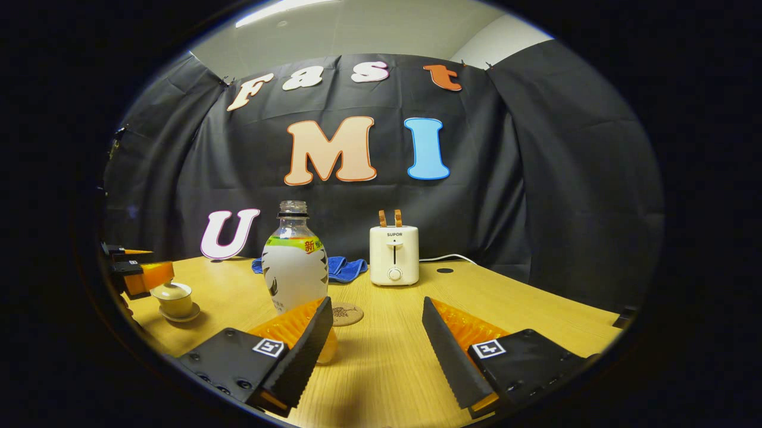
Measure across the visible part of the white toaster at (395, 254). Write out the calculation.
Physical size ≈ 12.8 cm
Edges: (369, 256), (419, 254)
Size in pixels = √((419 - 369)² + (256 - 254)²) = 50 px
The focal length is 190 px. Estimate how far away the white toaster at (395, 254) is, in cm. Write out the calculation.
Distance from the camera = focal length × physical size / size in pixels = 190 × 12.8 / 50 = 48.6 cm
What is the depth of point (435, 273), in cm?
57.6
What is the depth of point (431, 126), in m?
0.708
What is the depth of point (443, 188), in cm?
72.2
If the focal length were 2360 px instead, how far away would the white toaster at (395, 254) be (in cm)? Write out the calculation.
Distance from the camera = focal length × physical size / size in pixels = 2360 × 12.8 / 50 = 604.2 cm
